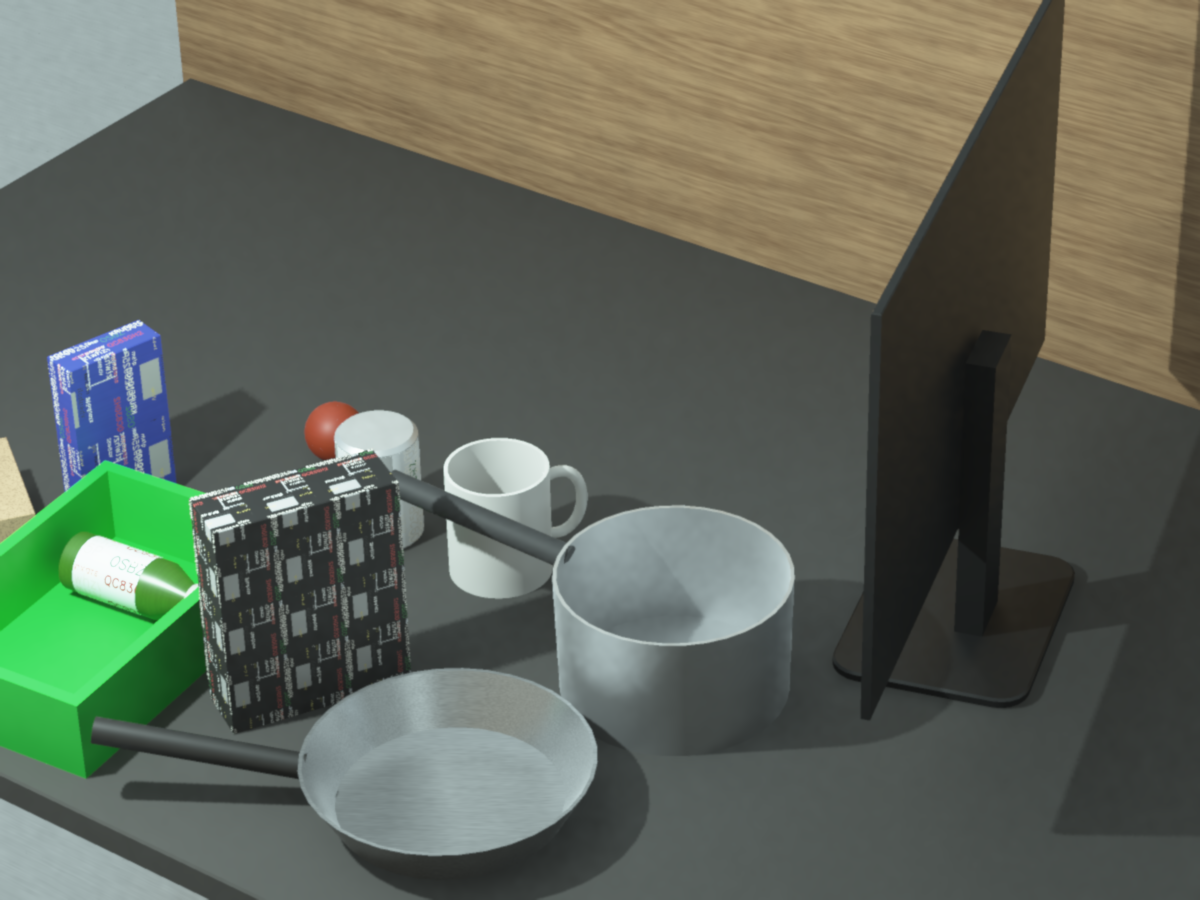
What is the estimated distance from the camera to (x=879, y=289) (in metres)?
3.370

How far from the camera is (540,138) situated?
139.70 inches

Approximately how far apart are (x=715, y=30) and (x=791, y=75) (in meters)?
0.092

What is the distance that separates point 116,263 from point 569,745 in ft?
3.163

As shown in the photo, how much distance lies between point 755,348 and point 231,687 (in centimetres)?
75.2

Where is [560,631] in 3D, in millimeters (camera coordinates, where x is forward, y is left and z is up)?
(2796, 33, -150)

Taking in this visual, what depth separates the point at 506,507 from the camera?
9.588ft

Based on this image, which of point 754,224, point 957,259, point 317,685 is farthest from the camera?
point 754,224

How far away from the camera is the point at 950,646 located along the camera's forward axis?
9.463 feet

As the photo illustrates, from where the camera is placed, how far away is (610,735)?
2792mm

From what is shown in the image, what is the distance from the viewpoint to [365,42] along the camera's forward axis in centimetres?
363.5

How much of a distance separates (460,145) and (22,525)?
829 millimetres

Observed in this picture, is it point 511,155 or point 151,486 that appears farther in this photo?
point 511,155

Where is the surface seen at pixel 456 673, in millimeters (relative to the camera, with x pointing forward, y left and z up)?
(2813, 119, -185)

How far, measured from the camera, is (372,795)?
2743mm

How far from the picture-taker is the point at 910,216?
3303mm

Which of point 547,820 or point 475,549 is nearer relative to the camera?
point 547,820
